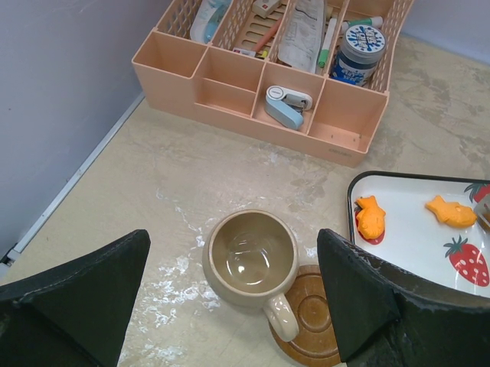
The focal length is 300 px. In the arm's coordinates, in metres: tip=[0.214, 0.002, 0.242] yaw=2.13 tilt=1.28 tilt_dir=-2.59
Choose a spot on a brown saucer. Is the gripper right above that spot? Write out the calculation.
Brown saucer: pixel (315, 325)
Going straight down, the gripper lands at: (232, 289)
Error right in the image ≈ 0.096 m
Error up in the image ≈ -0.037 m
Image right, in the arm's axes = (cos(yaw), sin(yaw)) = (cos(2.13), sin(2.13)) = (-0.531, 0.848)
Image up, in the arm's axes = (-sin(yaw), cos(yaw)) = (-0.848, -0.531)
Move = error right × image right + error up × image up = 0.096 × (-0.531, 0.848) + (-0.037) × (-0.848, -0.531) = (-0.020, 0.101) m
Goal = tip + move = (0.214, 0.002) + (-0.020, 0.101) = (0.194, 0.103) m
Distance to move = √((-0.020)² + 0.101²) = 0.103 m
Lined up (within 0.02 m)? 0.103 ≥ 0.02, so no
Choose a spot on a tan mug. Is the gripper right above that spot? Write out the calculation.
Tan mug: pixel (249, 261)
Going straight down, the gripper lands at: (232, 289)
Error right in the image ≈ 0.020 m
Error up in the image ≈ 0.034 m
Image right, in the arm's axes = (cos(yaw), sin(yaw)) = (cos(2.13), sin(2.13)) = (-0.531, 0.848)
Image up, in the arm's axes = (-sin(yaw), cos(yaw)) = (-0.848, -0.531)
Move = error right × image right + error up × image up = 0.020 × (-0.531, 0.848) + 0.034 × (-0.848, -0.531) = (-0.039, -0.001) m
Goal = tip + move = (0.214, 0.002) + (-0.039, -0.001) = (0.175, 0.001) m
Distance to move = √((-0.039)² + (-0.001)²) = 0.039 m
Lined up (within 0.02 m)? 0.039 ≥ 0.02, so no
